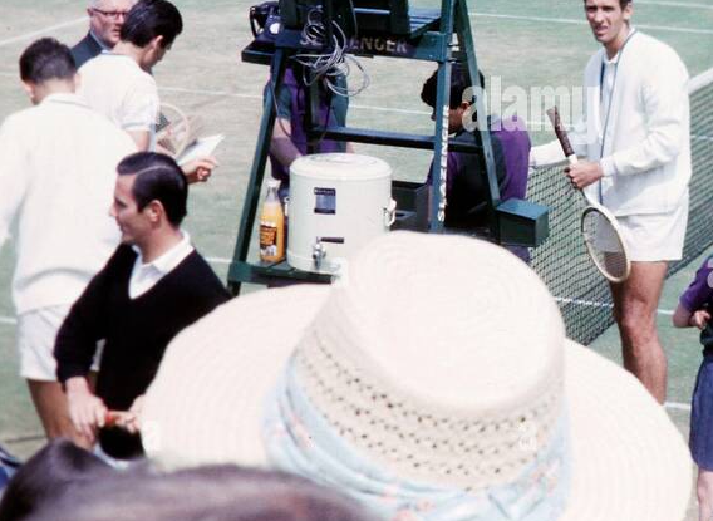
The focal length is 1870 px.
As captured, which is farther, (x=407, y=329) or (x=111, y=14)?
(x=111, y=14)

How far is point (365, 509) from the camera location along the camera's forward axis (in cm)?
133

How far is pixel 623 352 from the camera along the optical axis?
8.22 metres

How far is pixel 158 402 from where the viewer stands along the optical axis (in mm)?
3586

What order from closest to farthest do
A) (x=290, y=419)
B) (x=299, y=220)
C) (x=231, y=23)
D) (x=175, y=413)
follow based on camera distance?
(x=290, y=419) → (x=175, y=413) → (x=299, y=220) → (x=231, y=23)

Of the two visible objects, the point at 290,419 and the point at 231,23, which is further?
the point at 231,23

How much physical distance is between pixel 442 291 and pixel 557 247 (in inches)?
257

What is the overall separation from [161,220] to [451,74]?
2.26 m

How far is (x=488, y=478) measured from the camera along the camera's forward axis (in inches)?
121

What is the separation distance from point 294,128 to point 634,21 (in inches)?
371

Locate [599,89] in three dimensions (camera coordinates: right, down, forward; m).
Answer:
(1.07, -0.75, 8.14)

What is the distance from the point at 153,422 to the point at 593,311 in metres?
6.36

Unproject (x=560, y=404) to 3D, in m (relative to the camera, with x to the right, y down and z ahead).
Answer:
(0.35, 0.25, 3.24)

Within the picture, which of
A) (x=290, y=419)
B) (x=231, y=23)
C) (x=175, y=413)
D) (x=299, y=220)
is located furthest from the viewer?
(x=231, y=23)

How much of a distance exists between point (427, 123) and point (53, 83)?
5.52m

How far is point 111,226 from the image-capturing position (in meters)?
6.86

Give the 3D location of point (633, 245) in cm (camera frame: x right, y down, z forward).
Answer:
(120, -6, 805)

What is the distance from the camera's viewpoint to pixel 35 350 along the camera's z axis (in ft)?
23.0

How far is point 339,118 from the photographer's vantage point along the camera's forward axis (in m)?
8.26

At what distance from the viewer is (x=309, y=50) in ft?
25.4

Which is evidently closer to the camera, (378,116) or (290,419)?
(290,419)

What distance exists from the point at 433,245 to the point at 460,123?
4.36m

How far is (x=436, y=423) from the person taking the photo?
3.00 m
